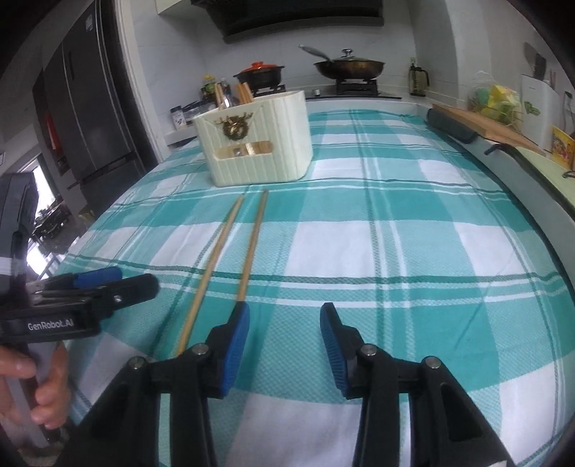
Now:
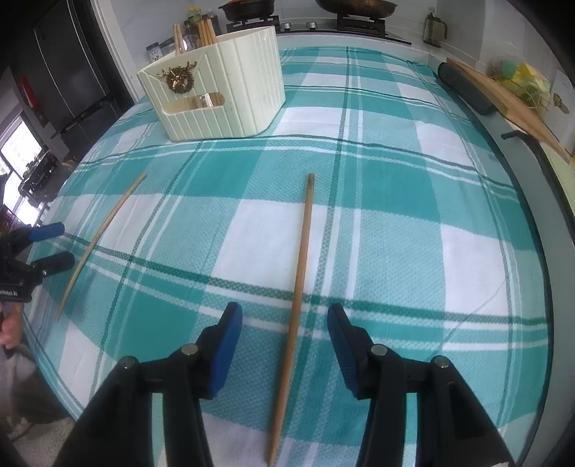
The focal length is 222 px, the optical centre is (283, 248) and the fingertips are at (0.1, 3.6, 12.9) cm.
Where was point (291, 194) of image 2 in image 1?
[338, 215]
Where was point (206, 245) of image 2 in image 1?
[274, 254]
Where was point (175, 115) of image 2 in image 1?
[226, 160]
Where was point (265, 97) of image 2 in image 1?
[302, 149]
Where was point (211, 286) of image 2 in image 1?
[286, 283]
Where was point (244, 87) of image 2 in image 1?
[290, 138]
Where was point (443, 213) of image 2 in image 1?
[453, 215]
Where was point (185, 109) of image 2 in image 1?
[235, 156]
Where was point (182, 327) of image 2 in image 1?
[258, 319]
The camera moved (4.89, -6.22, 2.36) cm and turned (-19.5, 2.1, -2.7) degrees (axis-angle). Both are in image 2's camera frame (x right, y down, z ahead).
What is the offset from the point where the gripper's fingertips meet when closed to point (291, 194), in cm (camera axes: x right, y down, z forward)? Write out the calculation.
Same point in image 1: (338, 215)
Lens distortion: small
Corrected for the turn = (338, 215) rotated by (19.5, -2.1, 2.7) degrees = (339, 134)
Parallax in y = 134 − 194 = -60 px
Pixels from centre = 134 − 248 = -114 px
Depth = (focal length × move down − pixels from centre × move ahead) / parallax = (222 × (-6.22) − (-114) × 2.36) / (-60) = (-1380.84 − (-269.04)) / (-60) = -1111.8 / (-60) = 18.5 cm
Right of the camera = (x − centre x) × depth / focal length = (291 − 283) × 18.5 / 222 = 0.7 cm
Down from the camera = (y − centre y) × depth / focal length = (194 − 248) × 18.5 / 222 = -4.5 cm
Offset = (right, down, depth) − fingertips = (0.7, -4.5, 18.5) − (0.1, 3.6, 12.9) = (0.6, -8.1, 5.6) cm
If I closed now, would that point be between the fingertips? no
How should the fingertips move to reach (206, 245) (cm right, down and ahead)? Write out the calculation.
Same point in image 1: (274, 254)
Lens distortion: small
Corrected for the turn = (274, 254) rotated by (19.5, -2.1, 2.7) degrees = (267, 175)
Parallax in y = 175 − 245 = -70 px
Pixels from centre = 175 − 248 = -73 px
Depth = (focal length × move down − pixels from centre × move ahead) / parallax = (222 × (-6.22) − (-73) × 2.36) / (-70) = (-1380.84 − (-172.28)) / (-70) = -1208.56 / (-70) = 17.3 cm
Right of the camera ≈ -6.3 cm
Down from the camera ≈ -0.2 cm
Offset = (right, down, depth) − fingertips = (-6.3, -0.2, 17.3) − (0.1, 3.6, 12.9) = (-6.4, -3.8, 4.4) cm
If I closed now, would that point be between the fingertips? no
